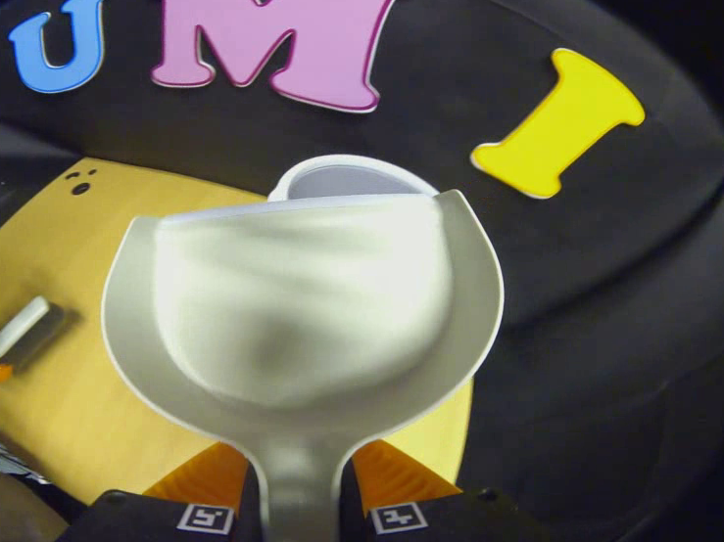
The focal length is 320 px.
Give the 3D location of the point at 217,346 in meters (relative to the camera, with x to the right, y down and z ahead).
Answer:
(-0.080, 0.048, 0.157)

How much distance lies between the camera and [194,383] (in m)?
0.14

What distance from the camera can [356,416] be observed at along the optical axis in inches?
5.21

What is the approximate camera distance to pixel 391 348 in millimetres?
164

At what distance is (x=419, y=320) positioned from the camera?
0.17m

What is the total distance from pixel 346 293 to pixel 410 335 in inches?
1.79

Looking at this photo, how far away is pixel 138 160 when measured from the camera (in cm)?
52.3

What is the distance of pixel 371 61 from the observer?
11.72 inches

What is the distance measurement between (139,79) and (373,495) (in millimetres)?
609

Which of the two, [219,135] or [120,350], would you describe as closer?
[120,350]

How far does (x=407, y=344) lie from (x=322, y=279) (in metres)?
0.06

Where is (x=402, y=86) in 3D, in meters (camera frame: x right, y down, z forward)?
(0.063, -0.259, 0.326)

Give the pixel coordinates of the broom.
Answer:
(15, 329)

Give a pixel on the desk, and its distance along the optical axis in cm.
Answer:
[63,253], 35.5 cm

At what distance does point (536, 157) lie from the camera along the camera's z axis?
363mm

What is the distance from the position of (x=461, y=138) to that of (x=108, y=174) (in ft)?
2.34

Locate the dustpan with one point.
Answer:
[303, 308]

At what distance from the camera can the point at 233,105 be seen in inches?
15.09

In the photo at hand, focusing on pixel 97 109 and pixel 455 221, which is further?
pixel 97 109

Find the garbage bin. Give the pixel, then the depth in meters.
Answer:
[349,181], 0.435 meters

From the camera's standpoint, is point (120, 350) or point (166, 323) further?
point (166, 323)
